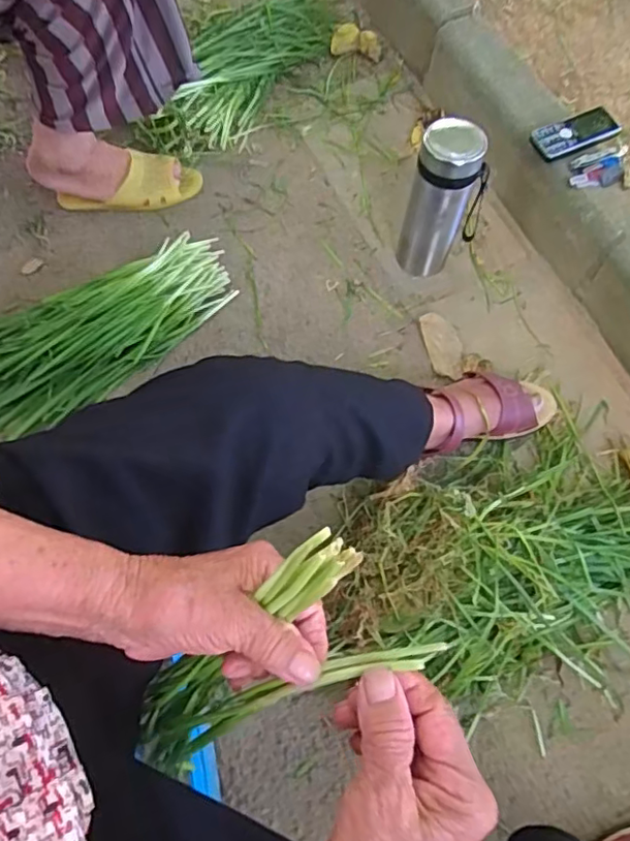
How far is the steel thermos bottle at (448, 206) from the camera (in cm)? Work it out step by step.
Edge pixels: (463, 118), (426, 277)
Real span ≈ 24.2 cm
Span in the image = sqrt((463 - 426)^2 + (277 - 118)^2) = 163 px
Focal length ≈ 600 px
Depth = focal length * real span / span in the image = 600 * 24.2 / 163 = 89.1 cm
